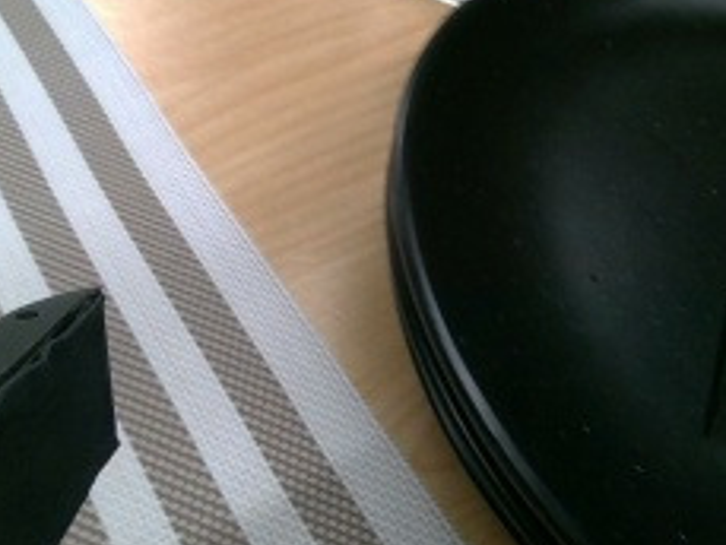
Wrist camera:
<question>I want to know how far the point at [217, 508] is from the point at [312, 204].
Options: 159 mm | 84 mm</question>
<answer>84 mm</answer>
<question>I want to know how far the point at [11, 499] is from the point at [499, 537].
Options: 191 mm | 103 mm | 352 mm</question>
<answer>103 mm</answer>
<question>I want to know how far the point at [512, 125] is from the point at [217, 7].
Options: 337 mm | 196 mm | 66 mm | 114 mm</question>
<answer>114 mm</answer>
